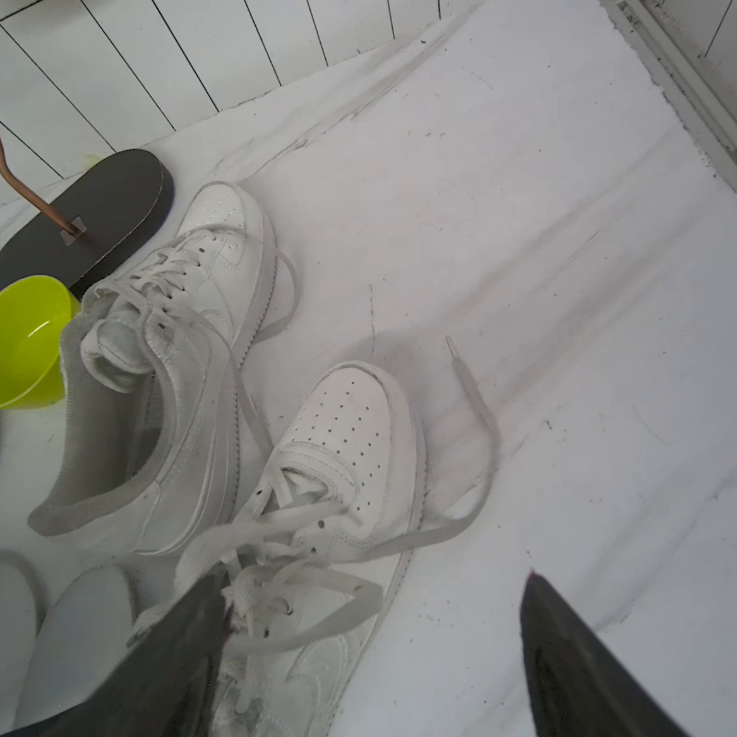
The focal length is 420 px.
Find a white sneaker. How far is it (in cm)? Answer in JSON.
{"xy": [158, 338], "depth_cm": 25.0}
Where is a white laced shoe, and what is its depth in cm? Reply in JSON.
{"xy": [314, 545], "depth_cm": 22.5}
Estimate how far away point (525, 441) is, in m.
0.28
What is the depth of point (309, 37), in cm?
43.5
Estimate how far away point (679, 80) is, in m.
0.38
